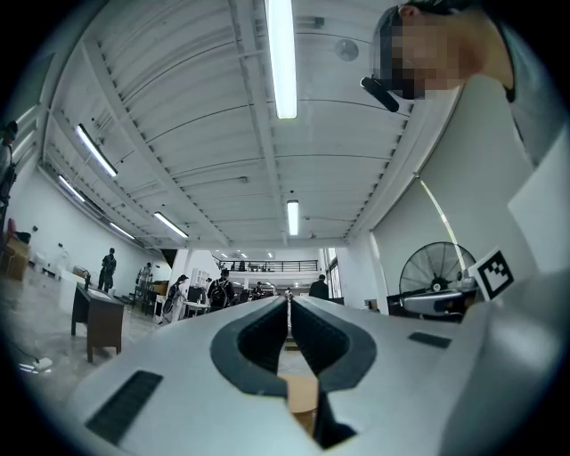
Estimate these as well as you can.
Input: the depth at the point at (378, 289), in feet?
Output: 7.9
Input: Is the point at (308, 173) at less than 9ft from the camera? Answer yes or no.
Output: yes
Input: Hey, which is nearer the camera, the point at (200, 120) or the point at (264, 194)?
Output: point at (200, 120)
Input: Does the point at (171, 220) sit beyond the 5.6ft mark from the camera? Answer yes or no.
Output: yes
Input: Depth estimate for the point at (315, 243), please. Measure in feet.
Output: 13.6
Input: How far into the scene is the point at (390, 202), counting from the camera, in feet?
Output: 7.0
